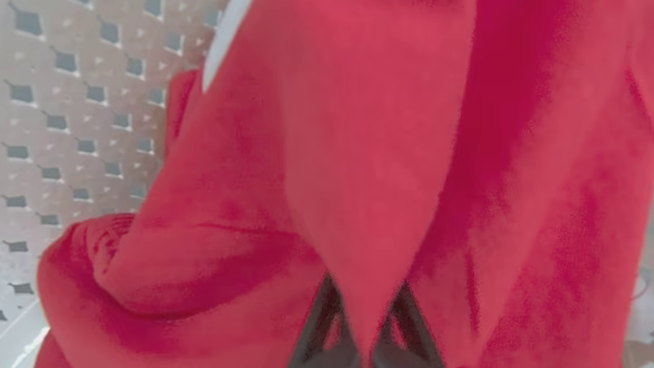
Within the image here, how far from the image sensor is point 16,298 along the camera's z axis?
19.3 cm

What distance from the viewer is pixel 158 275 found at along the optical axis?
135mm

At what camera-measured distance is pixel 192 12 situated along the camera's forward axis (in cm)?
14.4

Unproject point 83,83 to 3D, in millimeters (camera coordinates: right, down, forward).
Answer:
(-61, -25, 144)

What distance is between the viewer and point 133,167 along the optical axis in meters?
0.18

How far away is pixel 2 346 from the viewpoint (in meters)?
0.20

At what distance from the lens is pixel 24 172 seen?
155 mm

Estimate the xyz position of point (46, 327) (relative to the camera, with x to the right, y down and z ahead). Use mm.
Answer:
(-106, 55, 213)

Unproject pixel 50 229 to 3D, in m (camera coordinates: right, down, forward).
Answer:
(-0.088, 0.015, 0.180)

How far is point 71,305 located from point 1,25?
3.25 inches

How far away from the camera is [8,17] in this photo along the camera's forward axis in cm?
11.6

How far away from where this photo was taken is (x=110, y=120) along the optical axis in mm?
161

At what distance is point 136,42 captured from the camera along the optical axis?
14.3 cm
